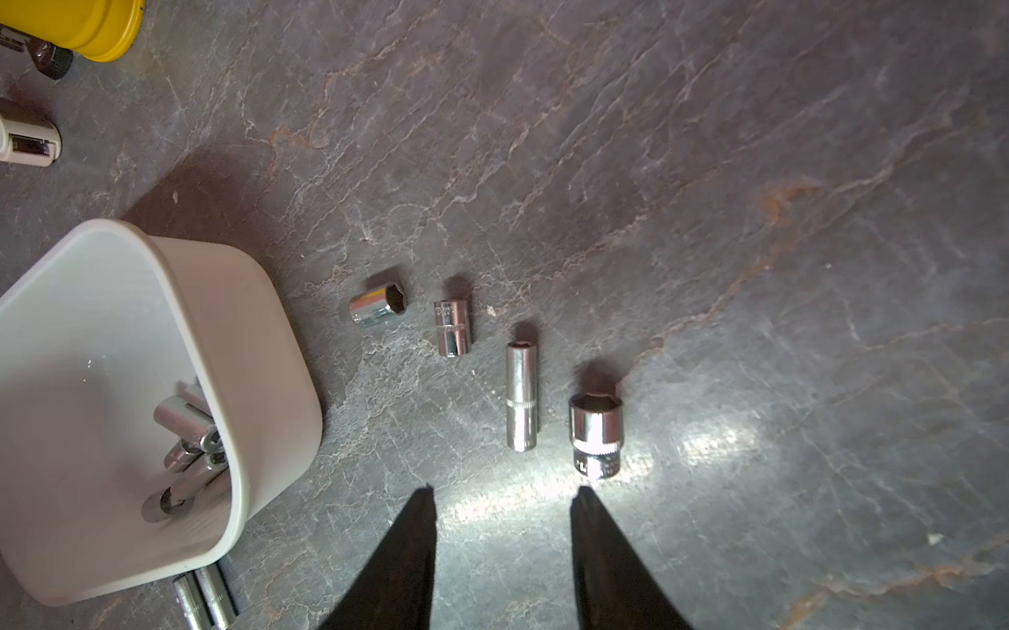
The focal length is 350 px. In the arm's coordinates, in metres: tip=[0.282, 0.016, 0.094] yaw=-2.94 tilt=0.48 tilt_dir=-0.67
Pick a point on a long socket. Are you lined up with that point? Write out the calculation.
Long socket: at (520, 353)
Going straight down, the gripper lands at: (556, 401)
Gap right in the picture: about -0.015 m
Gap up in the picture: about 0.025 m
Picture right, in the arm's axes = (cos(yaw), sin(yaw)) = (cos(-2.94), sin(-2.94)) = (-0.980, -0.200)
Picture up, in the arm's axes = (-sin(yaw), cos(yaw)) = (0.200, -0.980)
Move = gap right * picture right + gap up * picture up = -0.015 * (-0.980, -0.200) + 0.025 * (0.200, -0.980) = (0.020, -0.022) m
Goal = tip + move = (0.282, 0.016) + (0.020, -0.022) = (0.302, -0.006) m
Distance to move = sqrt(0.020^2 + (-0.022)^2) = 0.030 m
Lined up (within 0.02 m)? 0.030 >= 0.02, so no
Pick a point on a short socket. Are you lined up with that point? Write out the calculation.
Short socket: at (597, 421)
Going straight down, the gripper lands at: (556, 401)
Gap right in the picture: about 0.021 m
Gap up in the picture: about 0.001 m
Picture right, in the arm's axes = (cos(yaw), sin(yaw)) = (cos(-2.94), sin(-2.94)) = (-0.980, -0.200)
Picture up, in the arm's axes = (-sin(yaw), cos(yaw)) = (0.200, -0.980)
Move = gap right * picture right + gap up * picture up = 0.021 * (-0.980, -0.200) + 0.001 * (0.200, -0.980) = (-0.020, -0.005) m
Goal = tip + move = (0.282, 0.016) + (-0.020, -0.005) = (0.262, 0.011) m
Distance to move = sqrt((-0.020)^2 + (-0.005)^2) = 0.021 m
Lined up (within 0.02 m)? 0.021 >= 0.02, so no
